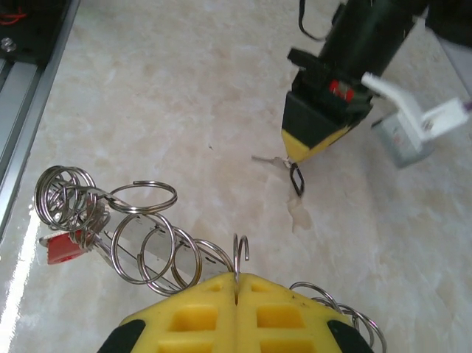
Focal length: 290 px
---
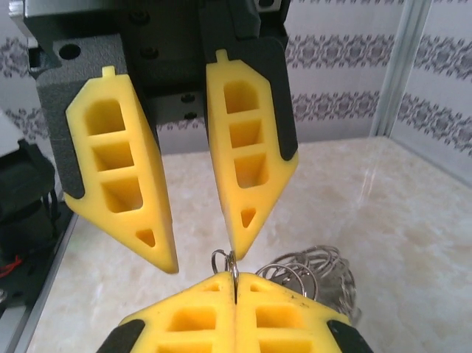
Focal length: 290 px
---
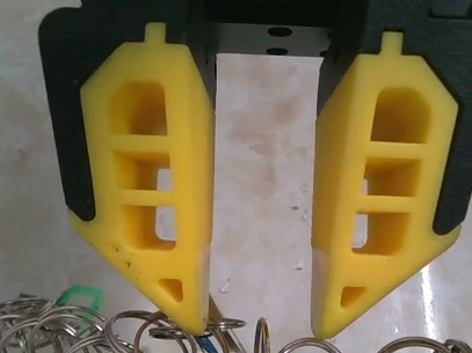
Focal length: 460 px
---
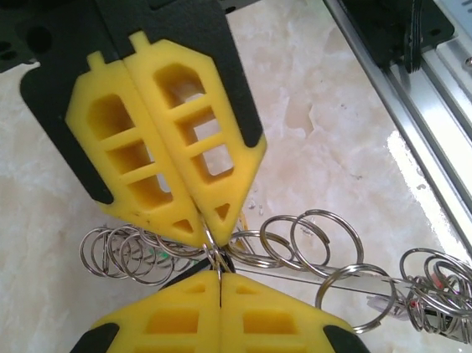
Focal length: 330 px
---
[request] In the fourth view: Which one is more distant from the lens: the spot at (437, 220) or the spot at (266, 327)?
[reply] The spot at (437, 220), by depth.
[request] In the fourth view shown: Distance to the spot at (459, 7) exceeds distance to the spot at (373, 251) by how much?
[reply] Just about 47 mm.
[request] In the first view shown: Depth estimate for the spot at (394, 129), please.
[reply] I'd say 220 mm.
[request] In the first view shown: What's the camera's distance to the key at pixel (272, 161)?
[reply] Around 351 mm.
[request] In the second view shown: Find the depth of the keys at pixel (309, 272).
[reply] About 343 mm.
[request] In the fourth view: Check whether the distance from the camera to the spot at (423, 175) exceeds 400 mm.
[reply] no
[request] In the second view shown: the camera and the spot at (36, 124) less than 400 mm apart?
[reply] no
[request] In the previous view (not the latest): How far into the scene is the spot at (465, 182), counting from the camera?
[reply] It's roughly 86 mm from the lens.
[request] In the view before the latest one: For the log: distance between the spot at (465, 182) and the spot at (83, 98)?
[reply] About 74 mm.
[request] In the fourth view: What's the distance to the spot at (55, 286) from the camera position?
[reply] Roughly 337 mm from the viewpoint.
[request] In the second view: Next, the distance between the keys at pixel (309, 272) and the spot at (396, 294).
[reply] It's about 107 mm.
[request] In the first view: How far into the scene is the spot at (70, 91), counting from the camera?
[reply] Close to 316 mm.
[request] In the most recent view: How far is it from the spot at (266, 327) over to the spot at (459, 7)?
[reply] Around 372 mm, point to point.
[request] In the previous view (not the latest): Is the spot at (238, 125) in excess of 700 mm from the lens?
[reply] no
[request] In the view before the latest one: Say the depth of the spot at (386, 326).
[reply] Roughly 296 mm from the viewpoint.
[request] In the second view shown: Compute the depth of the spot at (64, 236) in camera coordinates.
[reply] It's roughly 422 mm from the lens.
